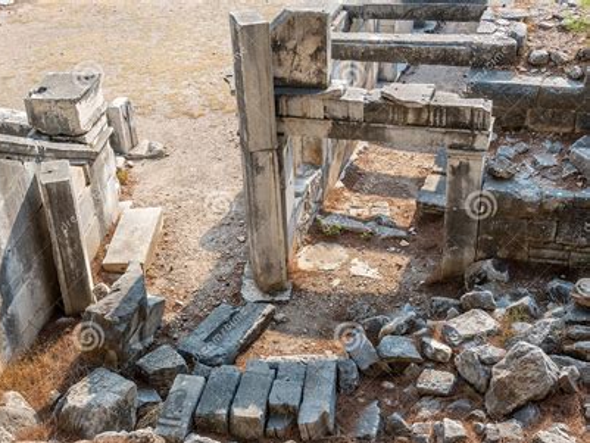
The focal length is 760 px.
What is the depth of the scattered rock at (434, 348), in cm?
815.6
